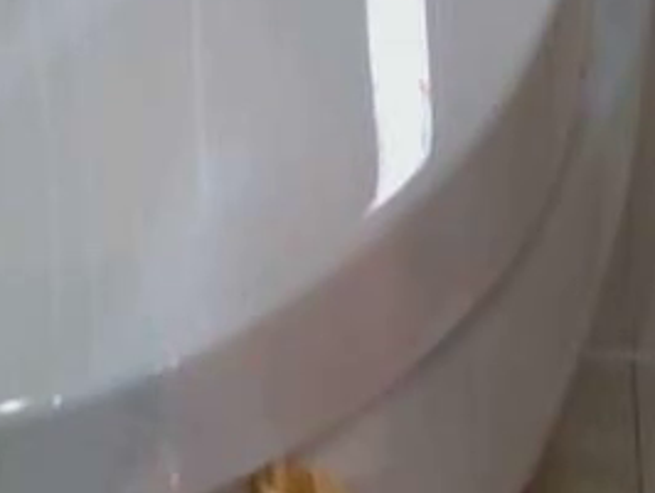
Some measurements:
camera range gap the point at <289, 18> over the point at <75, 272>: 7.8 cm
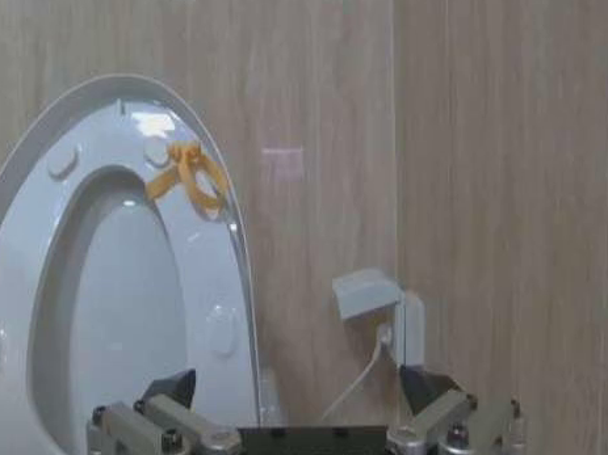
camera range gap the point at <372, 300> over the point at <231, 257>: 22.7 cm
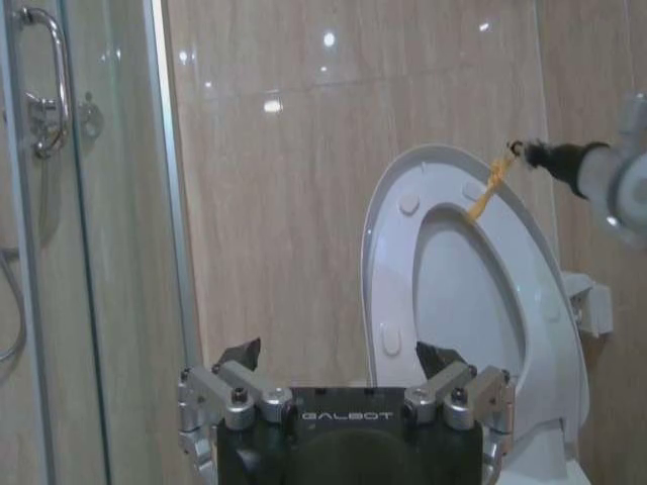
camera range gap the point at <527, 124> over the point at <163, 196>: 13.6 cm
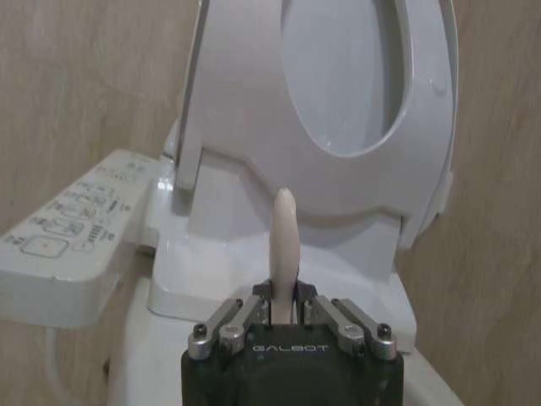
camera range gap the point at <281, 178> over the point at <148, 320>: 7.2 cm
